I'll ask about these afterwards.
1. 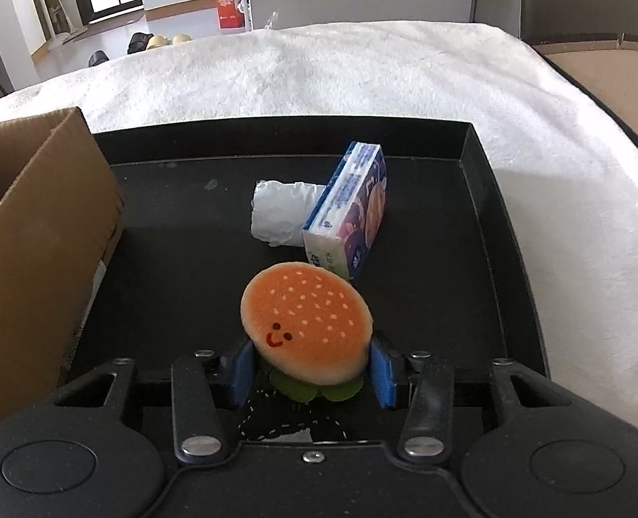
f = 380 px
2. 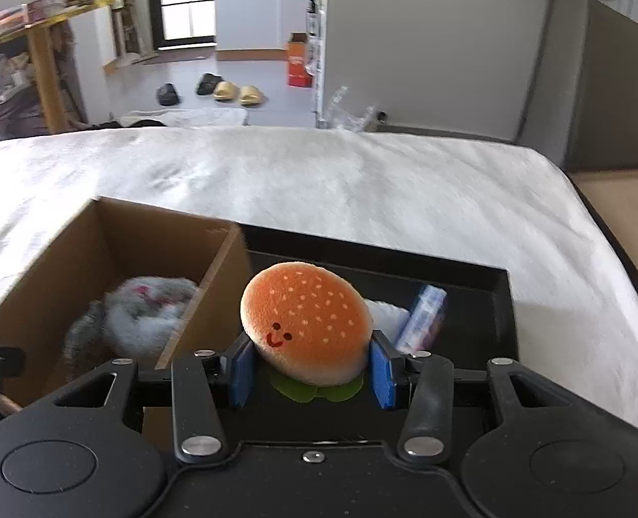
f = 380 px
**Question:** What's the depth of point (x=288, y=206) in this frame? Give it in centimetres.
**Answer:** 43.2 centimetres

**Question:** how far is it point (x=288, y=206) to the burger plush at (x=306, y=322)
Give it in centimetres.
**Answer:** 33.3 centimetres

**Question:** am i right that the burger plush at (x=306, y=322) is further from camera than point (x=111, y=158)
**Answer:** No

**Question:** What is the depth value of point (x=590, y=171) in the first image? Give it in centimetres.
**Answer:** 23.8 centimetres

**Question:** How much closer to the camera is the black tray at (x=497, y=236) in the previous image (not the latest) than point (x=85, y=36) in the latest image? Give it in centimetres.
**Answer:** 96.8 centimetres

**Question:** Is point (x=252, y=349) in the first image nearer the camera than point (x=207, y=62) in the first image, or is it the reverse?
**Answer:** Point (x=252, y=349) in the first image

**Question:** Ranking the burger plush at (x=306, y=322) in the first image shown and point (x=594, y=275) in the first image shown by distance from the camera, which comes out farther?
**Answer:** Point (x=594, y=275) in the first image shown

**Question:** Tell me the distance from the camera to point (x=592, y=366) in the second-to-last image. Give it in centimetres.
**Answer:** 14.5 centimetres

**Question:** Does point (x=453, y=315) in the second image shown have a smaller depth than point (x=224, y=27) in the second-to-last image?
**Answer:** Yes

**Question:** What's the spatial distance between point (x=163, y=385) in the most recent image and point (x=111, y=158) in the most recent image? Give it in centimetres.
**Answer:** 54.4 centimetres

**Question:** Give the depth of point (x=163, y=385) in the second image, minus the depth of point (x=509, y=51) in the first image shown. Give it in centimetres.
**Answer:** -28.7 centimetres

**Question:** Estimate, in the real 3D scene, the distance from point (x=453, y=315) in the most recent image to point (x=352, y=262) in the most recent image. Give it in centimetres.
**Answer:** 10.3 centimetres

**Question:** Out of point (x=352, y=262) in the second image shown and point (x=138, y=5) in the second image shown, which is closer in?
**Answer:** Point (x=352, y=262) in the second image shown

